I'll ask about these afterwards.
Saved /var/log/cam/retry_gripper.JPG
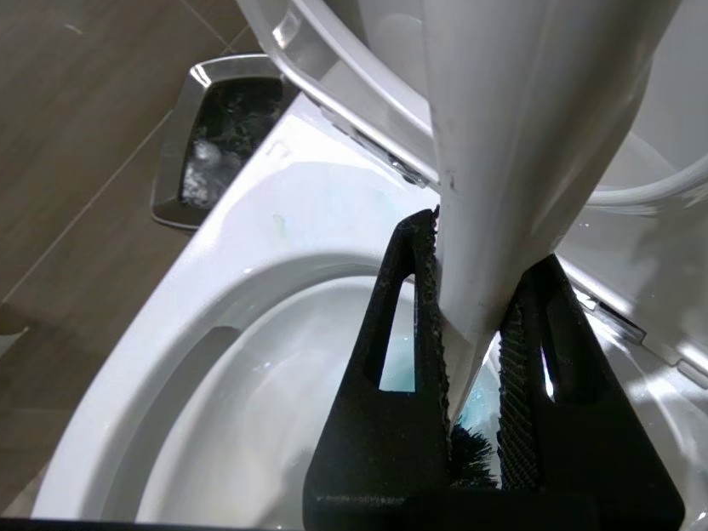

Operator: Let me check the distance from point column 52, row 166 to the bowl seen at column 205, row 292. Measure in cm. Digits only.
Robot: 37.4
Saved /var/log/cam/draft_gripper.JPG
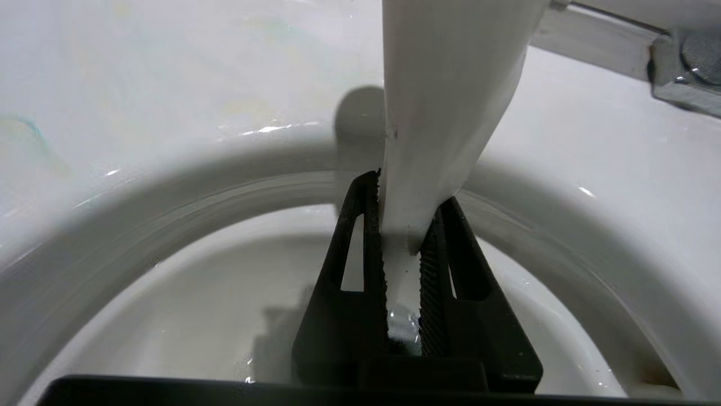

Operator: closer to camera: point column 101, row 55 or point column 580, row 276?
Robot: point column 101, row 55
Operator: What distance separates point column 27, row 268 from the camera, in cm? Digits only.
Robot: 10.8
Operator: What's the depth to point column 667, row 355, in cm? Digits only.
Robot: 13.5
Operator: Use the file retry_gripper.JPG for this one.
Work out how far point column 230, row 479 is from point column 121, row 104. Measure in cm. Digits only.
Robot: 46.7
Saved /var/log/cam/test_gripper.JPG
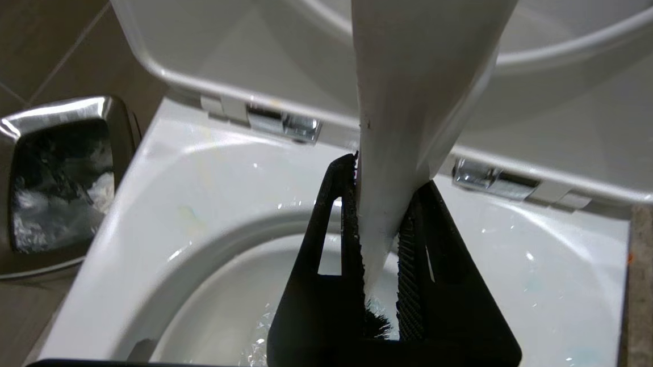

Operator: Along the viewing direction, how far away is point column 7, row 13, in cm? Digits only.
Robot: 46.7
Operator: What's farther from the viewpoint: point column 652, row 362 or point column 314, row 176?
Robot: point column 652, row 362
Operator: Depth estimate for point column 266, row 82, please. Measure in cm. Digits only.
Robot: 26.6
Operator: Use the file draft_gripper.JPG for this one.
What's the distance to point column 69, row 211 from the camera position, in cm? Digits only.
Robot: 10.7
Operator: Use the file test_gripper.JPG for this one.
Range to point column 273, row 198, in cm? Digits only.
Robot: 29.8
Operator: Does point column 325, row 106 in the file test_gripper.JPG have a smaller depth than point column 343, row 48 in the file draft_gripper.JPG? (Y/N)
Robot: N.
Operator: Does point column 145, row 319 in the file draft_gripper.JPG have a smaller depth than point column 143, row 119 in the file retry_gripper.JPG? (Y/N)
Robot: Y.
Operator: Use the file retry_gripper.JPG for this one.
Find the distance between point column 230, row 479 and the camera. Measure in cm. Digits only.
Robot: 50.9
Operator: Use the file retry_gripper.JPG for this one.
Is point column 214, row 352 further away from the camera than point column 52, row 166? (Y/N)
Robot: N.
